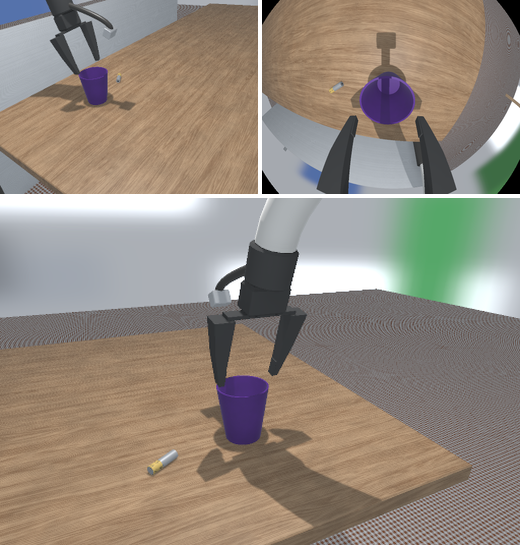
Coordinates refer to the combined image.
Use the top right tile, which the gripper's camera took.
From the camera's point of view, is the battery seen at (x=336, y=87) or the spot at (x=395, y=2) farther away? Answer in a sentence.
=> The battery seen at (x=336, y=87) is the farther one.
From the camera's point of view, is the spot at (x=408, y=97) or the spot at (x=414, y=62) farther away? Answer in a sentence.
=> The spot at (x=414, y=62) is the farther one.
From the camera's point of view, is the cup seen at (x=387, y=99) or the spot at (x=335, y=107) farther away? Answer in a sentence.
=> The spot at (x=335, y=107) is the farther one.
Give the depth of the spot at (x=309, y=74) relative to the camera. Answer in a sentence.
=> The spot at (x=309, y=74) sits about 0.203 meters away.
Let me check the distance from the spot at (x=414, y=62) to the battery seen at (x=336, y=87). Tell me briefly.
=> Around 0.209 meters.
Could you estimate how far the spot at (x=389, y=53) is from the camera? Tell me briefly.
=> 0.188 meters.
What's the distance to the spot at (x=420, y=58) from the camera position? Tell me briefly.
=> About 0.193 meters from the camera.
In three-dimensional space, how far apart are the cup seen at (x=387, y=99) and the spot at (x=420, y=58)? Tell me briefly.
=> About 0.126 meters.
